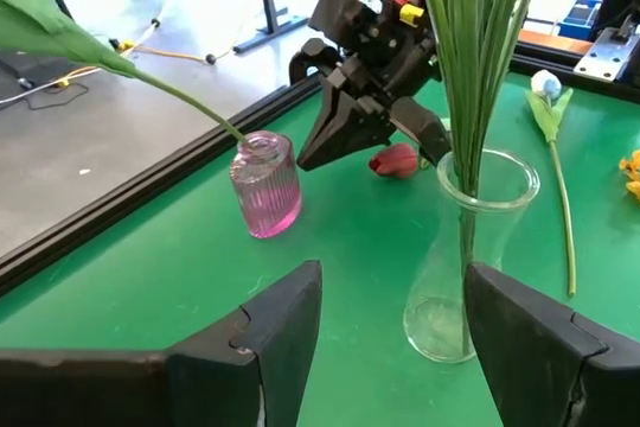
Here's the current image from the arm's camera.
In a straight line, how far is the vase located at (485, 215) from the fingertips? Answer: roughly 7.9 cm
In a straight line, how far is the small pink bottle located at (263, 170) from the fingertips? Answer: roughly 22.5 cm
